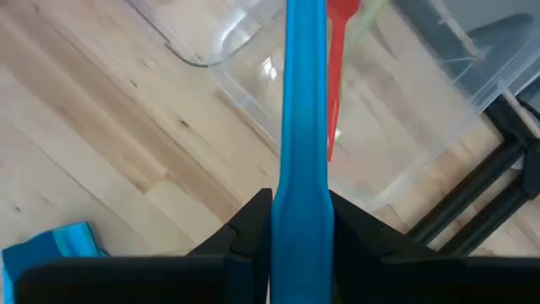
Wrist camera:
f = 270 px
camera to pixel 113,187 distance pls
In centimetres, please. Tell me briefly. Somewhere near 35.8 cm.
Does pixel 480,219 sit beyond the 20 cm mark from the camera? yes
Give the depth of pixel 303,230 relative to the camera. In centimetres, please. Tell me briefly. About 8.4 cm.
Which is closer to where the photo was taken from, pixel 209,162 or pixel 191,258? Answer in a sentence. It looks like pixel 191,258 is nearer.
